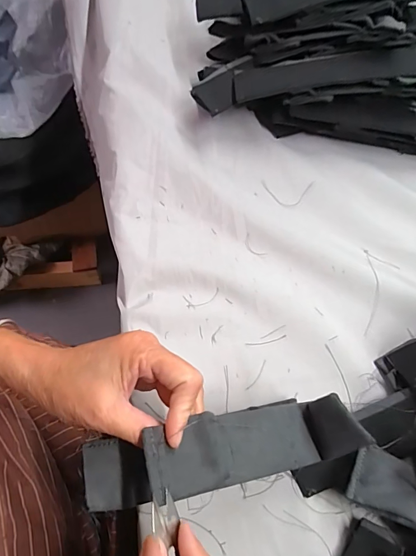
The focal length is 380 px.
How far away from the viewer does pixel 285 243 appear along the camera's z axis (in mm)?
401

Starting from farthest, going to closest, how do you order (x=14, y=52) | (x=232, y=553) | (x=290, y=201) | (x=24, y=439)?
(x=14, y=52) > (x=290, y=201) > (x=24, y=439) > (x=232, y=553)

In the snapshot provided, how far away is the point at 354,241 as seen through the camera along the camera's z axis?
409 millimetres

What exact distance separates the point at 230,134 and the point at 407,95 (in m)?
0.182

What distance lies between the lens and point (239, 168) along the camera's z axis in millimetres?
436

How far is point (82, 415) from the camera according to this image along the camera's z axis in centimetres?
21.5

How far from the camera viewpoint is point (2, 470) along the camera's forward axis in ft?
0.883

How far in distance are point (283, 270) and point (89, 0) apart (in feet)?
1.492

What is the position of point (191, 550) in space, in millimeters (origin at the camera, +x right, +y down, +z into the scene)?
(-9, 148, 188)

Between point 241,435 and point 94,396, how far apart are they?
103 mm

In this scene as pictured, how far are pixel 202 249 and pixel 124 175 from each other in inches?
4.71

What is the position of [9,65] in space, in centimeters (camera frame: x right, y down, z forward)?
(-38.8, -40.2, 79.8)

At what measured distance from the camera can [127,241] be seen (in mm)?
383

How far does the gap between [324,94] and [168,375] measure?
0.343m

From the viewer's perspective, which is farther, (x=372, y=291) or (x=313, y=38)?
(x=313, y=38)

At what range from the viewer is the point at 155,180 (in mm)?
419

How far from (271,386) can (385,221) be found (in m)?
0.213

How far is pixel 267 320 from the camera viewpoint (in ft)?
1.200

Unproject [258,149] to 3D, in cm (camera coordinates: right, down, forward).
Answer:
(5.4, -13.5, 45.2)

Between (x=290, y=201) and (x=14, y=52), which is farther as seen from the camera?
(x=14, y=52)

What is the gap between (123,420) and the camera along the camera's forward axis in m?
0.219

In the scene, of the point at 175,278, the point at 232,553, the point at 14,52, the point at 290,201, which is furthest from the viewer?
the point at 14,52

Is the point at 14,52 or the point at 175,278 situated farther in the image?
the point at 14,52
